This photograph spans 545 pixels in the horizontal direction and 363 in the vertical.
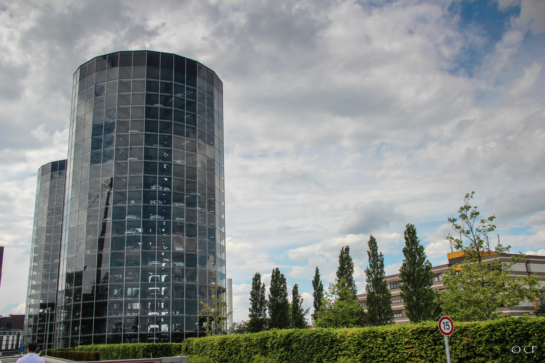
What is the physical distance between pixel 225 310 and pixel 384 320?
2462cm

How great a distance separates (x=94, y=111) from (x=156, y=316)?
25169 mm

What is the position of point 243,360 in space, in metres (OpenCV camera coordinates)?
(-1.82, 11.10, 25.36)

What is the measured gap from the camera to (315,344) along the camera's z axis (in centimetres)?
2081

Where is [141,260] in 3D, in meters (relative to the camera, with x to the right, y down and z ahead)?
(-13.87, 8.33, 43.44)

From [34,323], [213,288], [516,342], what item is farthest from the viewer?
[34,323]

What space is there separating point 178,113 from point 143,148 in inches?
240

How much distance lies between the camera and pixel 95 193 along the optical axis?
46.0m

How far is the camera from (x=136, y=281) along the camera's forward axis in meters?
42.8

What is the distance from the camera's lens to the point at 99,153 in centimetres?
4722

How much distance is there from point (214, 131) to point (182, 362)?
3501 cm

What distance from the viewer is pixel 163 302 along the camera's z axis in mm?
42719

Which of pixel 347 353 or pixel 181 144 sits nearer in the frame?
pixel 347 353

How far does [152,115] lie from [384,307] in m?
40.6

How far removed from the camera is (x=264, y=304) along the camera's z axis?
64.1m

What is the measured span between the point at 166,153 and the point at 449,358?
3902 centimetres

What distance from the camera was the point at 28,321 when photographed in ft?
235

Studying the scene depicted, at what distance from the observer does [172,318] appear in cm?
4259

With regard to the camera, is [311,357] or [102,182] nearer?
[311,357]

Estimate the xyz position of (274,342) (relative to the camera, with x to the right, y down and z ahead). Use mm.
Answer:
(88, 9227, 23438)

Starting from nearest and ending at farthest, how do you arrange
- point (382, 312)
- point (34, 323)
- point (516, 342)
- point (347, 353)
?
point (516, 342), point (347, 353), point (382, 312), point (34, 323)

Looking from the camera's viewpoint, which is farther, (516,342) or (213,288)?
(213,288)

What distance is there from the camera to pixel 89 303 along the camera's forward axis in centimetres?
4241
